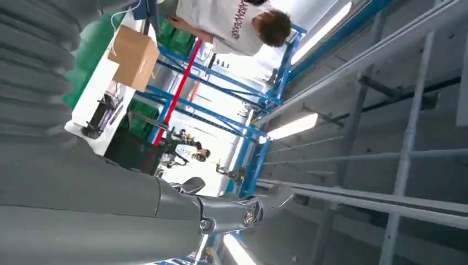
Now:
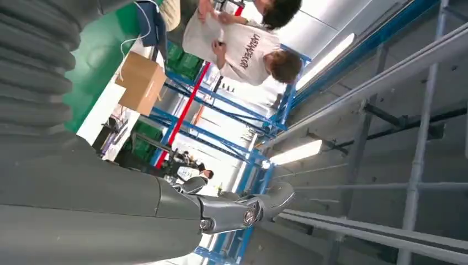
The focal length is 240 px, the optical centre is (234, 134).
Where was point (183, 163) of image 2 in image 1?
[180, 141]
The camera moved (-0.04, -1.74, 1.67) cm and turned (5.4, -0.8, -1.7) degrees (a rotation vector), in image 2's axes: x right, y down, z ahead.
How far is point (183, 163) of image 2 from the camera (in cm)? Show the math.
Same point in image 1: (180, 141)
Lens distortion: small
With the camera's turn undone = (180, 141) rotated by (-5.4, 0.8, 1.7) degrees = (183, 162)
Disparity in y = 162 - 163 = -1 px, too small to triangulate
Depth ≈ 437.0 cm
